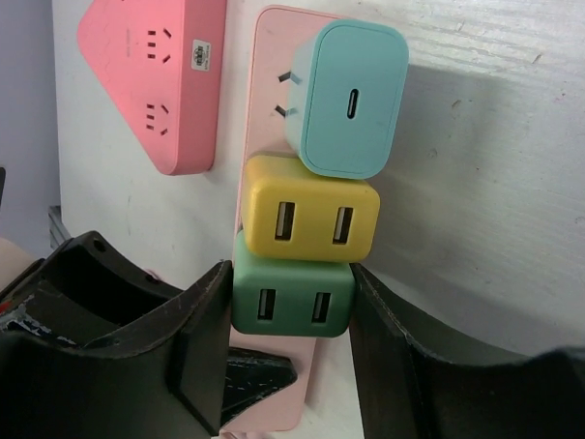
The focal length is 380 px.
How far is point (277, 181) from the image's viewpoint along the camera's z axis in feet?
0.376

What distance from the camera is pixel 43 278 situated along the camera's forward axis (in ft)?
0.533

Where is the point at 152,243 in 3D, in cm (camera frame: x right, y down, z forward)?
(-12.8, 2.2, 34.6)

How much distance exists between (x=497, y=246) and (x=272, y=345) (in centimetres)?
10.8

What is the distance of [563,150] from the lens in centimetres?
11.4

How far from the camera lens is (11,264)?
170 millimetres

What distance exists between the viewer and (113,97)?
25.6cm

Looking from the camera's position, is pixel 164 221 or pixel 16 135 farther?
pixel 16 135

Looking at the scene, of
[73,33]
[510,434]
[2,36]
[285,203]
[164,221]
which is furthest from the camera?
[2,36]

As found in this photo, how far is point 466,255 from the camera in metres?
0.139

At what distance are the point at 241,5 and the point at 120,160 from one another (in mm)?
226

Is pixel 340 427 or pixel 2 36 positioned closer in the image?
pixel 340 427

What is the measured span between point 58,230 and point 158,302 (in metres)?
0.500

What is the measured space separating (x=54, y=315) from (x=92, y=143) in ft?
1.131

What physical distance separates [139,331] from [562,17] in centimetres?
14.2

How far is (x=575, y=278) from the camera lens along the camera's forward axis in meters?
0.115

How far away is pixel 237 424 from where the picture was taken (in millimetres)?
193

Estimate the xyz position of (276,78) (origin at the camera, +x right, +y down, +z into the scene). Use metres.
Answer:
(-0.006, -0.050, 0.137)

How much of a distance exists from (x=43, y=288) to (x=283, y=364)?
10.8cm

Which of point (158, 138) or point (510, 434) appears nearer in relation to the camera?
point (510, 434)

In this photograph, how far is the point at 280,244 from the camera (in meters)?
0.119

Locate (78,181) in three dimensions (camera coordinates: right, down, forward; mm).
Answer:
(-280, -50, 498)

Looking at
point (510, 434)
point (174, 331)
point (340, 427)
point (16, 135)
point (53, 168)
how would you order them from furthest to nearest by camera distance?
point (53, 168)
point (16, 135)
point (340, 427)
point (174, 331)
point (510, 434)
